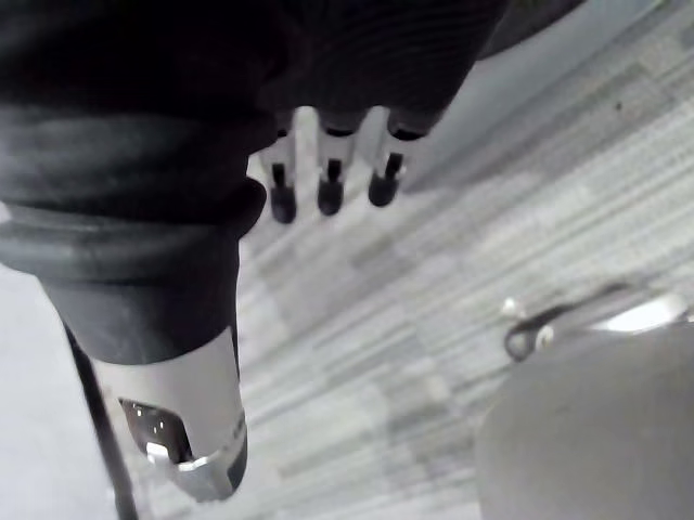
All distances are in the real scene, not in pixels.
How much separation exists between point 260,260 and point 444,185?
42.9 centimetres

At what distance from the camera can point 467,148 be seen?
1.747 ft

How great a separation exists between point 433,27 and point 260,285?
28.73 inches

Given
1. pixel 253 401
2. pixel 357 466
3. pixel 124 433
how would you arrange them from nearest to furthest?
pixel 357 466 → pixel 253 401 → pixel 124 433

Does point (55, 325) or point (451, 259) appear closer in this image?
point (451, 259)

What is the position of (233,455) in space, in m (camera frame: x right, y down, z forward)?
(-0.022, 0.039, 0.068)

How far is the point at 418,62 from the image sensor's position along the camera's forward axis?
0.200ft

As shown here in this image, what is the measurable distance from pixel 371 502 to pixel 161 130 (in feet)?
2.429

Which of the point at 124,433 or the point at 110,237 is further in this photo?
the point at 124,433

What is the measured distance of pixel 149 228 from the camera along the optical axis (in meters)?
0.047

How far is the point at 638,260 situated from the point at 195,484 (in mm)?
565

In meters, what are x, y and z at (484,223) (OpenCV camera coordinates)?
(0.233, -0.073, 0.522)

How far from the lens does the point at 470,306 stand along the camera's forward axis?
1.764 feet

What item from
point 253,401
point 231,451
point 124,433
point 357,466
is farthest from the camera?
point 124,433

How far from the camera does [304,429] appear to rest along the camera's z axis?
2.269 feet

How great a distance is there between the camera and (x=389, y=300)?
1.986 ft

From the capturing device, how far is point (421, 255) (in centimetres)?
57.8

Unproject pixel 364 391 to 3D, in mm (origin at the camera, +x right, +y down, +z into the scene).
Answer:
(51, 235, 626)

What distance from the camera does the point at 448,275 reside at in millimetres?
555

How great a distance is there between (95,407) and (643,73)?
1458 mm

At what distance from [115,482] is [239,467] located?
1205 millimetres

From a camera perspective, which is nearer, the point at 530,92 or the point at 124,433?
the point at 530,92

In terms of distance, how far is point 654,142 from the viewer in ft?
1.393
